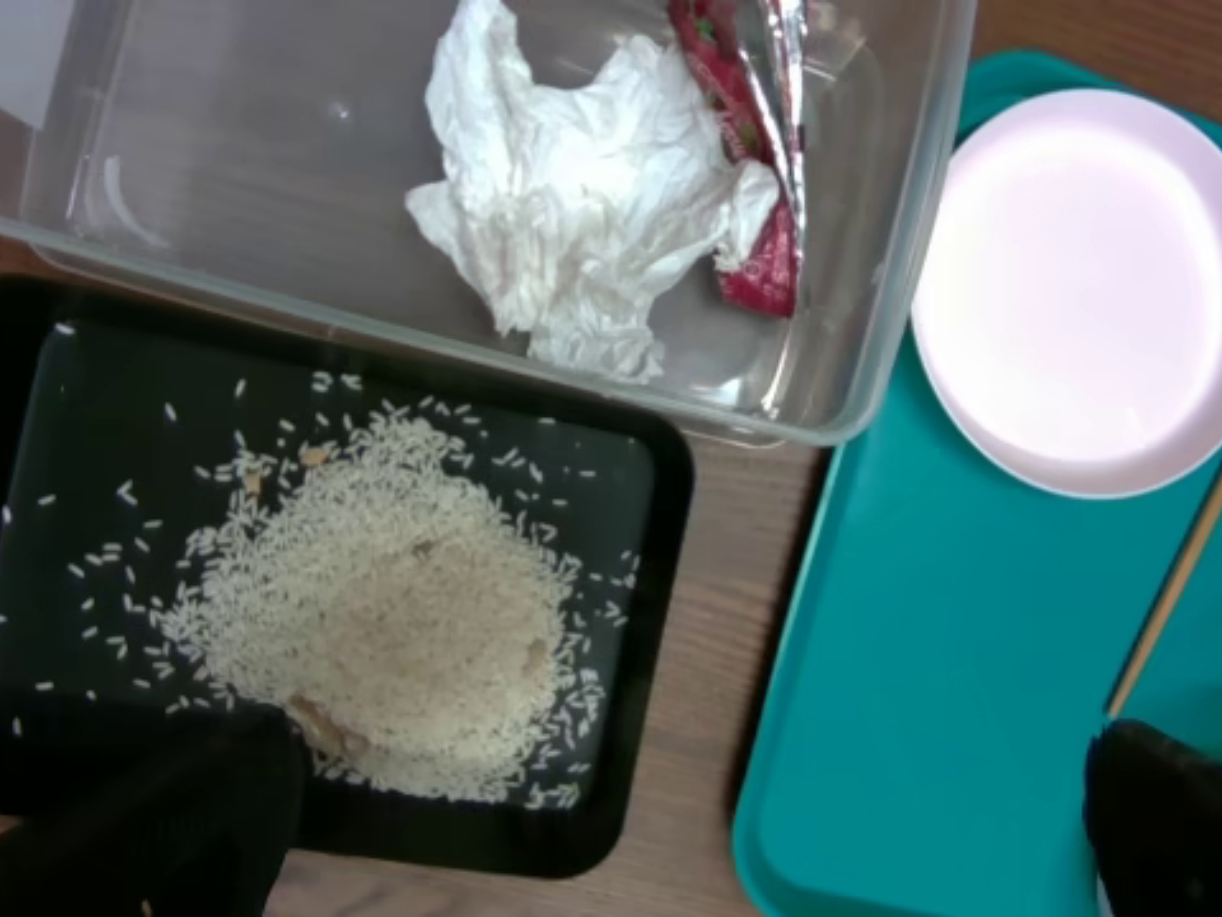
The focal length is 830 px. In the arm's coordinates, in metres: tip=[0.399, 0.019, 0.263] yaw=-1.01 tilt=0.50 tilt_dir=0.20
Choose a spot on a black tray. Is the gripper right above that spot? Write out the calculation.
Black tray: at (1, 444)
Going straight down, the gripper lands at: (578, 543)
Gap right in the picture ≈ -0.221 m
Gap up in the picture ≈ 0.039 m
Picture right, in the arm's axes = (cos(yaw), sin(yaw)) = (cos(-1.01), sin(-1.01)) = (0.532, -0.847)
Picture up, in the arm's axes = (-sin(yaw), cos(yaw)) = (0.847, 0.532)
Move = gap right · picture right + gap up · picture up = -0.221 · (0.532, -0.847) + 0.039 · (0.847, 0.532) = (-0.085, 0.208) m
Target = tip + move = (0.399, 0.019) + (-0.085, 0.208) = (0.314, 0.227) m
Length of the move = √((-0.085)² + 0.208²) = 0.225 m
Lined up (within 0.02 m)? 0.225 ≥ 0.02, so no
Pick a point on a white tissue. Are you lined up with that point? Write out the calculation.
White tissue: at (589, 194)
Going straight down, the gripper lands at: (578, 543)
Gap right in the picture ≈ 0.001 m
Gap up in the picture ≈ 0.140 m
Picture right, in the arm's axes = (cos(yaw), sin(yaw)) = (cos(-1.01), sin(-1.01)) = (0.532, -0.847)
Picture up, in the arm's axes = (-sin(yaw), cos(yaw)) = (0.847, 0.532)
Move = gap right · picture right + gap up · picture up = 0.001 · (0.532, -0.847) + 0.140 · (0.847, 0.532) = (0.119, 0.074) m
Target = tip + move = (0.399, 0.019) + (0.119, 0.074) = (0.518, 0.093) m
Length of the move = √(0.119² + 0.074²) = 0.140 m
Lined up (within 0.02 m)? 0.140 ≥ 0.02, so no
